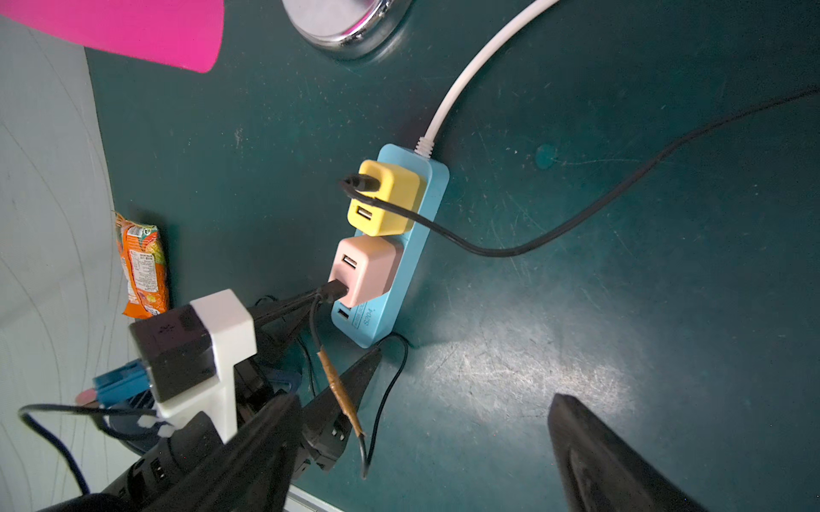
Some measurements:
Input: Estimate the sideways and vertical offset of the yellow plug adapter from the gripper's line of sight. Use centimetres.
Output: 1.2 centimeters left / 3.6 centimeters up
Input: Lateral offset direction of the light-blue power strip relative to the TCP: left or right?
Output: left
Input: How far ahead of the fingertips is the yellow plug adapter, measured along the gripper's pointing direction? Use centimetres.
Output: 12.4 centimeters
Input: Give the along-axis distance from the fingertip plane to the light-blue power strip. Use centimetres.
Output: 13.7 centimeters
